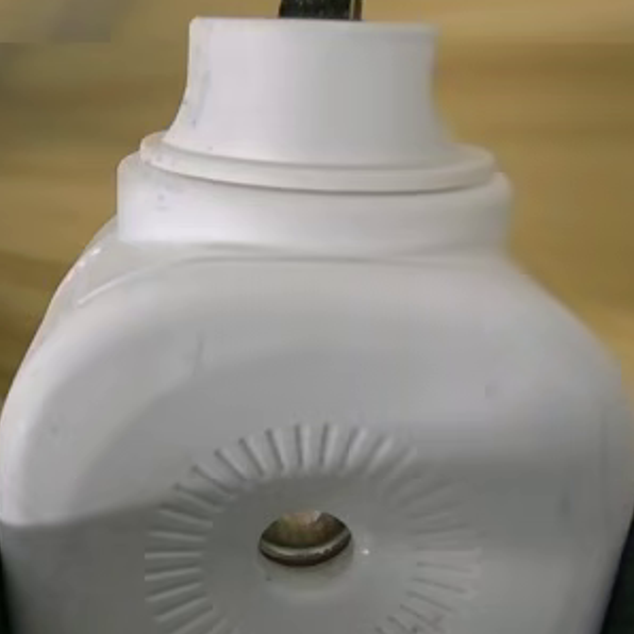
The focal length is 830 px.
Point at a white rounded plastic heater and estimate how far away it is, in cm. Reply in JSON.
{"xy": [320, 456], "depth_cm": 6.9}
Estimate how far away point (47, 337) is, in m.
0.070
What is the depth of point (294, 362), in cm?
6.5
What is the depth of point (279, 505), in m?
0.071
